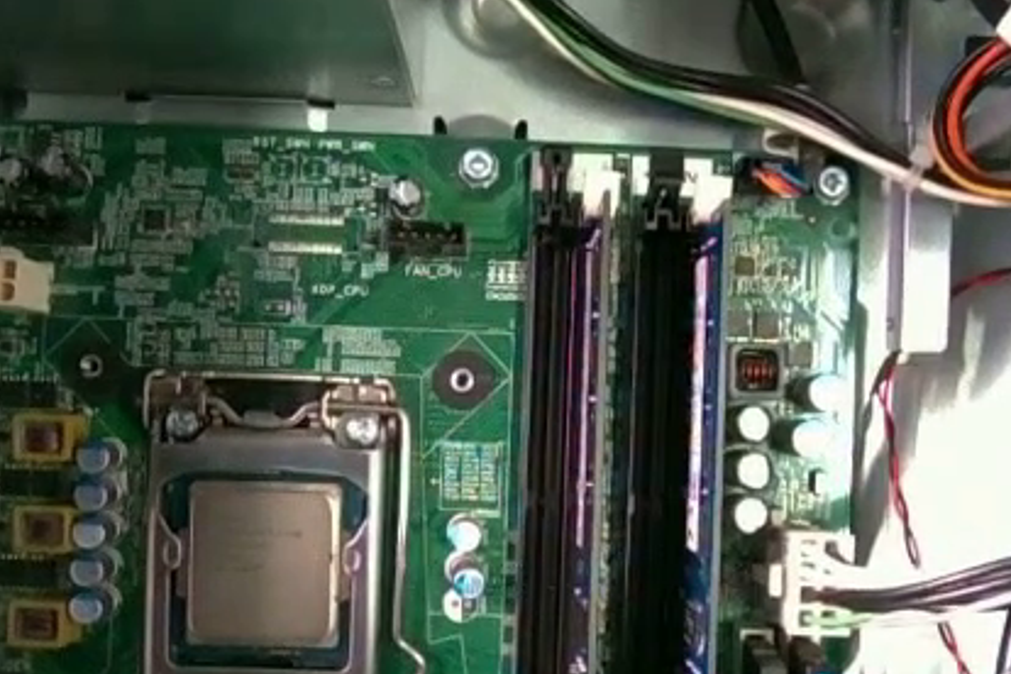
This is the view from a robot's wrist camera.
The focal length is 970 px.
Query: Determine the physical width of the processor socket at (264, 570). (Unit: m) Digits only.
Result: 0.029
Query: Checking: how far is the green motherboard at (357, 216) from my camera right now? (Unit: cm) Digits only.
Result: 19.6
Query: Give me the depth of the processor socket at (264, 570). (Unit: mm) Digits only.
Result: 189
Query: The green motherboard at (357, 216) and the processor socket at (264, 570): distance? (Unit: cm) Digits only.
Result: 7.3
